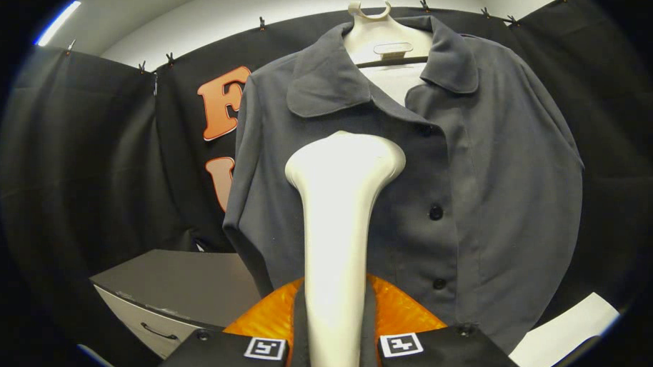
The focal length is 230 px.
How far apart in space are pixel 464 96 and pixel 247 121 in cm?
26.1

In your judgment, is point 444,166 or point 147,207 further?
point 147,207

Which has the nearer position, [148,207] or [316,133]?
[316,133]

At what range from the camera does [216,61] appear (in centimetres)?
93.8

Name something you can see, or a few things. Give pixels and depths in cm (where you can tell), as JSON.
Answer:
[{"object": "white garment steamer", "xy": [339, 237], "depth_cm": 12.0}, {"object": "white hanger", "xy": [379, 33]}, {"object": "dark grey button-up shirt", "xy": [485, 180], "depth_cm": 21.5}, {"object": "drawer handle", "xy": [151, 330]}]

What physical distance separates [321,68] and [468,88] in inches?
6.96

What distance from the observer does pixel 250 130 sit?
10.15 inches

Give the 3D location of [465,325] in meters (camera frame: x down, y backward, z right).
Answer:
(0.063, -0.062, 0.053)

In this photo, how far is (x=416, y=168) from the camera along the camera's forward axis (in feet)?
0.742

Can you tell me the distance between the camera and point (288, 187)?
25.1 centimetres

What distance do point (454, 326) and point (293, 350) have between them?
62 millimetres

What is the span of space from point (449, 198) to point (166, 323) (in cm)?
46.6

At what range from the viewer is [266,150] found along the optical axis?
0.259 meters

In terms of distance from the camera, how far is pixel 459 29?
0.741m

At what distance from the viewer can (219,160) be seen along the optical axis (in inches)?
38.90

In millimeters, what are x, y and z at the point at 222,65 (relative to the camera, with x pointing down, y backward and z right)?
(-668, -935, -520)

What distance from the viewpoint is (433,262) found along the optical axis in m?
0.220

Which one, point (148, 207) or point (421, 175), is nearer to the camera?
point (421, 175)
